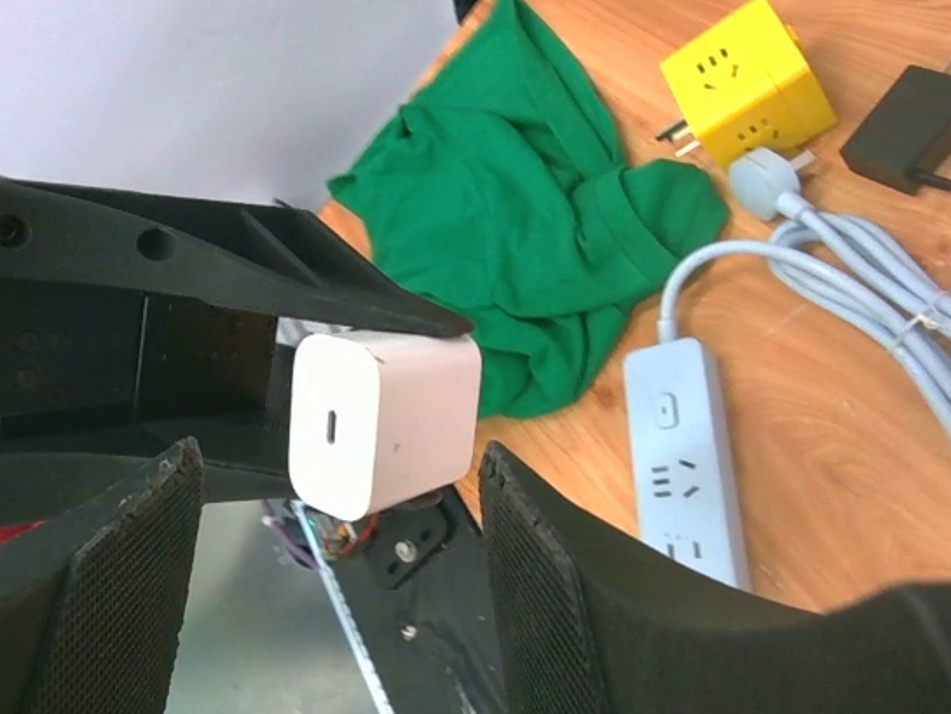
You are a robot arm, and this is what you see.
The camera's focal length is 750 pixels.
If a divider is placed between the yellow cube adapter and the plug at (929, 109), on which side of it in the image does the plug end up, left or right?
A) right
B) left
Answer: A)
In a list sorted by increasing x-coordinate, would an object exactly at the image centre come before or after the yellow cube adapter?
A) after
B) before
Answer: B)
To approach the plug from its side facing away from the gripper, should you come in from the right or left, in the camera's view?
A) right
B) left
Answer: A)
